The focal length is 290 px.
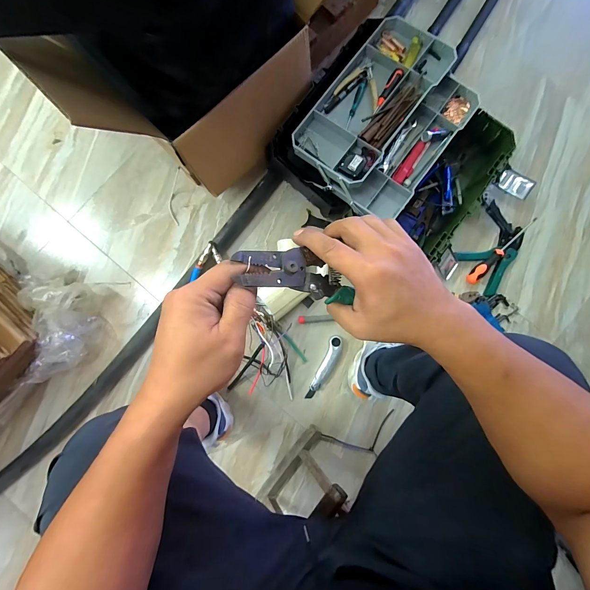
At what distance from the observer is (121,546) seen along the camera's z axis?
0.205 m

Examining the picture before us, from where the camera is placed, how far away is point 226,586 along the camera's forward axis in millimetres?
307

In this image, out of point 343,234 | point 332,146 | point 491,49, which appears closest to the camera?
point 343,234

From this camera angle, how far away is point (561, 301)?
0.825 metres

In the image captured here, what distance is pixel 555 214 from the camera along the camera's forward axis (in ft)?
2.765

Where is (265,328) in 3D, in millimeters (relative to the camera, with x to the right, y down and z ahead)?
(-71, 80, 696)

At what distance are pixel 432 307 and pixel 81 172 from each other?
3.164ft

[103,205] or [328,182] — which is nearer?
[328,182]

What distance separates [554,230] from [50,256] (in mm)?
1394

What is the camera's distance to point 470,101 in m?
0.705

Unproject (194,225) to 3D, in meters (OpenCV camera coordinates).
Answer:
(-0.274, -0.189, 0.776)

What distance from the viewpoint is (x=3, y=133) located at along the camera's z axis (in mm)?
777

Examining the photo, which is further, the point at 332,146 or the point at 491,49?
the point at 491,49

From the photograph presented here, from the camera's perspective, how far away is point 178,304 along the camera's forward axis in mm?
203

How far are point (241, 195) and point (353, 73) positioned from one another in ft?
1.262

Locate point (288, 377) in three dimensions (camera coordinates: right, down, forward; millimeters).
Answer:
(-17, 215, 757)

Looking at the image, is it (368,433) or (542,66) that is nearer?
(368,433)

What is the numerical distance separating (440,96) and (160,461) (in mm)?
907

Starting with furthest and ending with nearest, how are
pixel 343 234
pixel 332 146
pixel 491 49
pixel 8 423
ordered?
pixel 491 49 → pixel 8 423 → pixel 332 146 → pixel 343 234

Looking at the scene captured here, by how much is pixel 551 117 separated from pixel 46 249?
4.922 ft

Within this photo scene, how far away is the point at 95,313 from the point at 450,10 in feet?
4.403

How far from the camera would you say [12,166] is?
30.43 inches

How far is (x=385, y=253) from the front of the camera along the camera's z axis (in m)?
0.229
